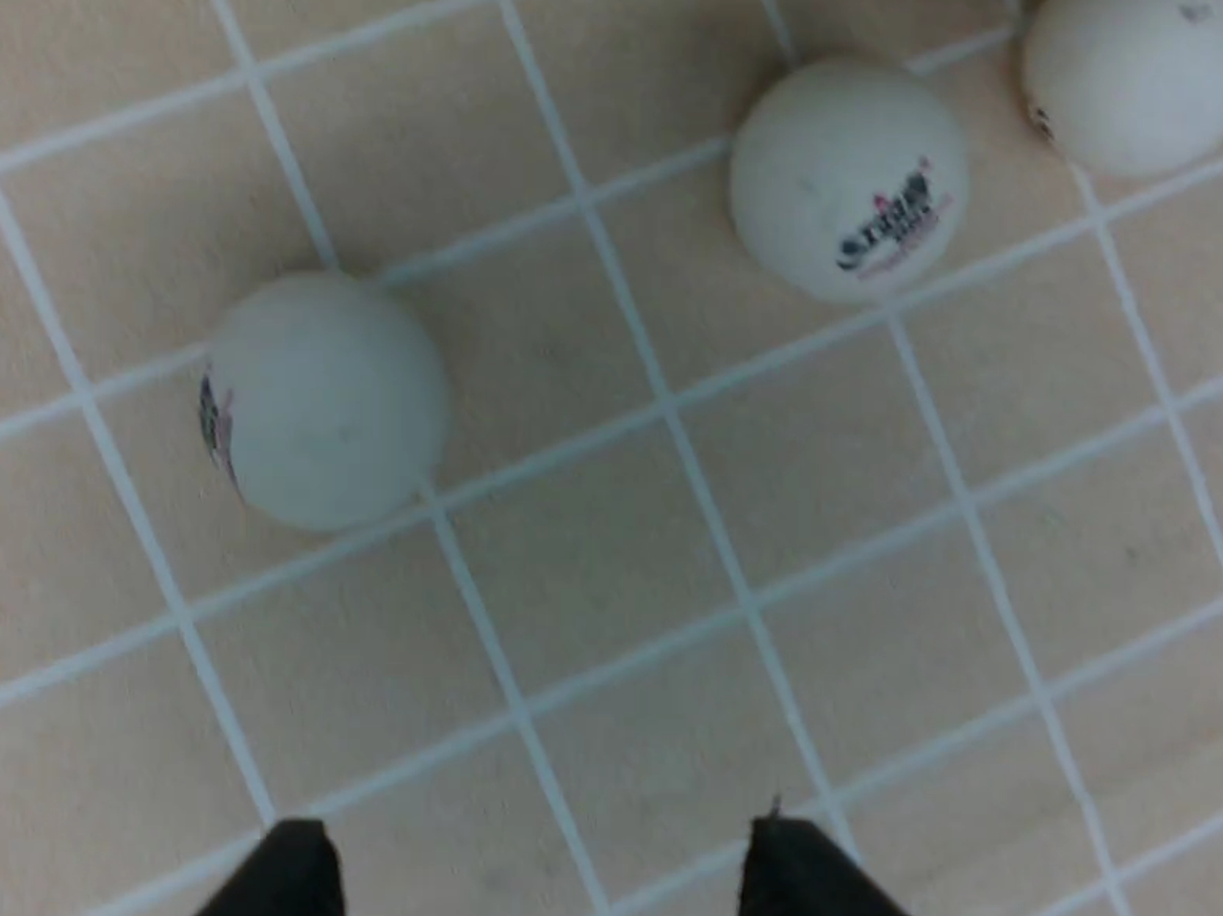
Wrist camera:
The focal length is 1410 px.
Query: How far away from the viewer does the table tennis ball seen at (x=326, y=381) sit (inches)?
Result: 8.3 inches.
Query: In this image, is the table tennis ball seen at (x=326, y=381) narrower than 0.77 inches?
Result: No.
